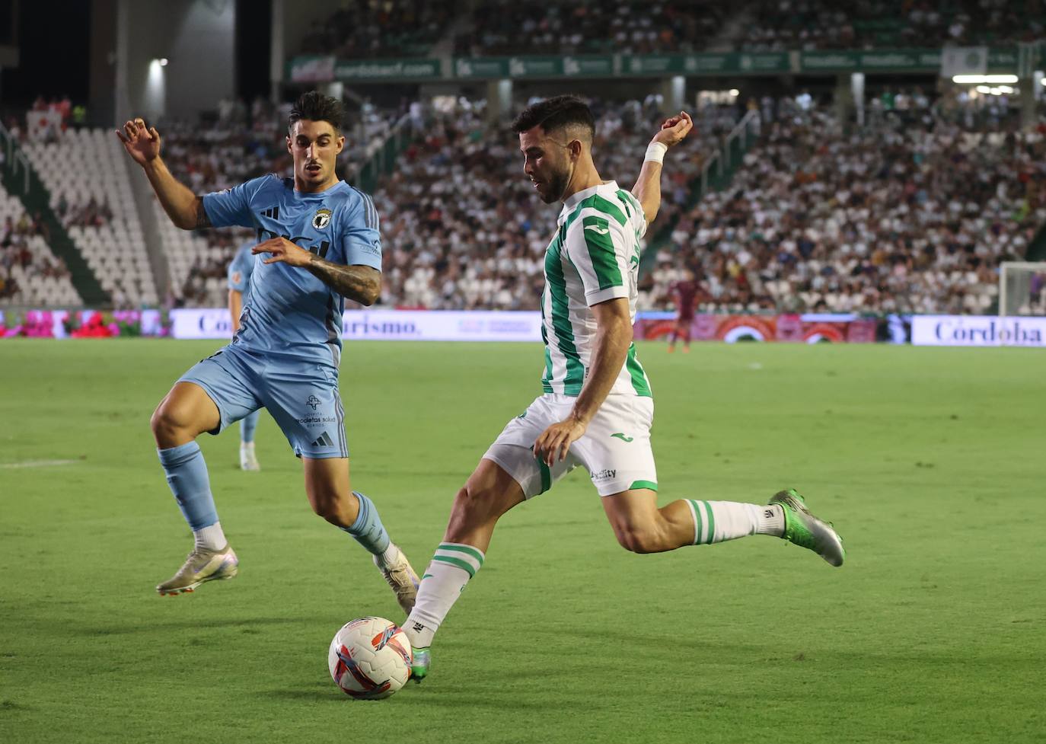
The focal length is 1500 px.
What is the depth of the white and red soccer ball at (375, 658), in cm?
545.3
